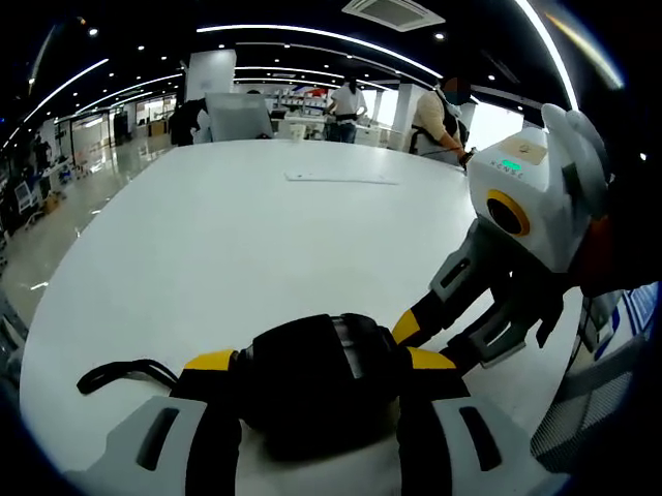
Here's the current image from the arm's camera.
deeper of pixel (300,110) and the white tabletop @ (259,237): pixel (300,110)
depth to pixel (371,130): 357.3 cm
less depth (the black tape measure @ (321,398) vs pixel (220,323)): the black tape measure @ (321,398)
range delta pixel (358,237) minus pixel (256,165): -22.8 cm
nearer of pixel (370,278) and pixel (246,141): pixel (370,278)
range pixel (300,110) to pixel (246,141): 534.5 cm
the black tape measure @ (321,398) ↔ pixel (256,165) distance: 59.1 cm
